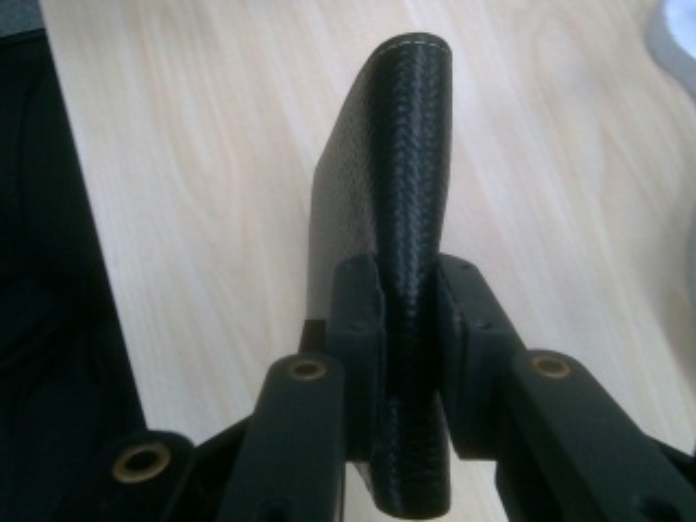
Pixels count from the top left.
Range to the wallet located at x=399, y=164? About 3.4in
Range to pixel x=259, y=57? About 10.0in
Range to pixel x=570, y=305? About 8.7in
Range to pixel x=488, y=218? About 9.1in
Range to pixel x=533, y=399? About 2.4in
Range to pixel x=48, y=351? About 11.2in
